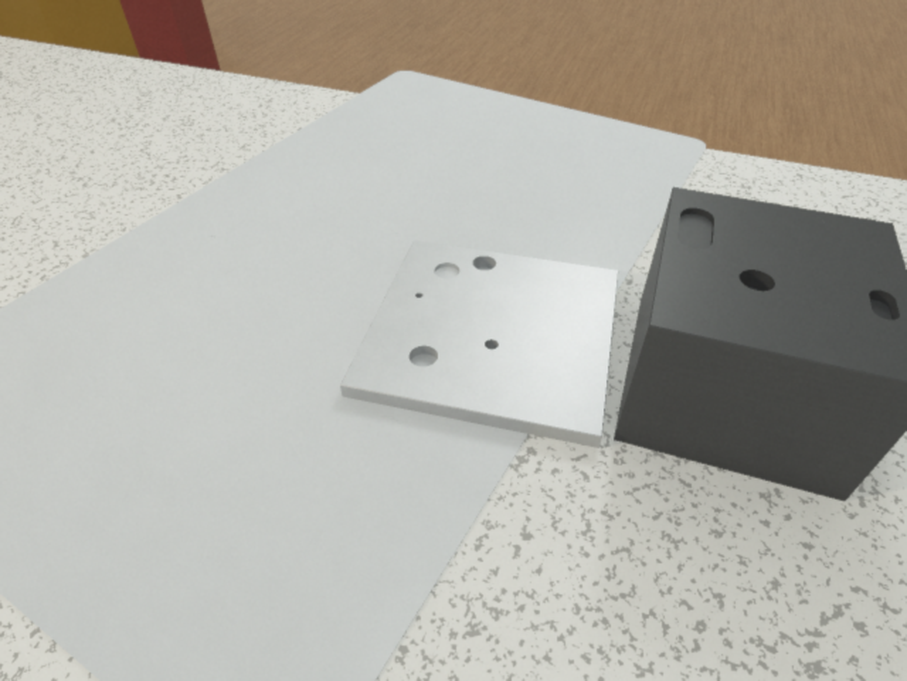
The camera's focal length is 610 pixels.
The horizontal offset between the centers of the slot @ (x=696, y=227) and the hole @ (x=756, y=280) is 4 cm.
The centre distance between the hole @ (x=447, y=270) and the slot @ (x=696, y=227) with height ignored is 12 cm.
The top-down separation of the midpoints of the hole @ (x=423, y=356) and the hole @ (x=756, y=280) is 14 cm.
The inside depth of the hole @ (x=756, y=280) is 1 cm.
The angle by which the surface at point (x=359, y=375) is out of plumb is 90 deg.
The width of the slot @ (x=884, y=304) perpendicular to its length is 1 cm.
